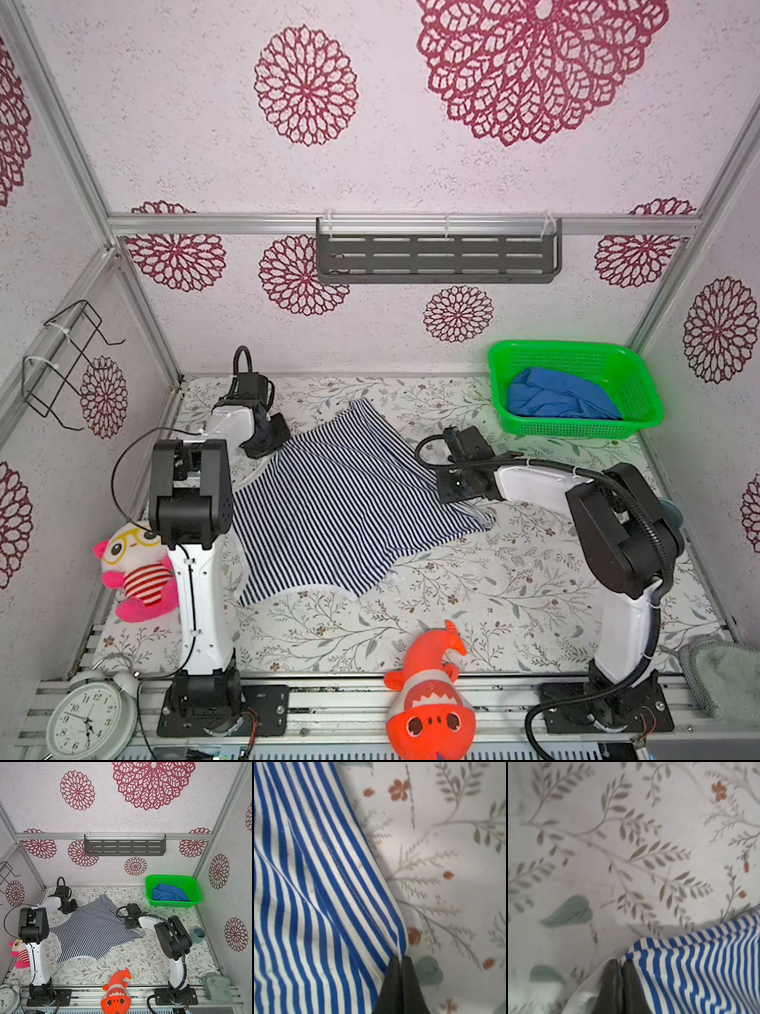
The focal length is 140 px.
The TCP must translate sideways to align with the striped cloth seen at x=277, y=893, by 90 mm left.
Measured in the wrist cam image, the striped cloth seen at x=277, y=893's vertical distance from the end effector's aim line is 35 mm up.
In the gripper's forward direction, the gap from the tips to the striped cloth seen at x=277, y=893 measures 30 mm.
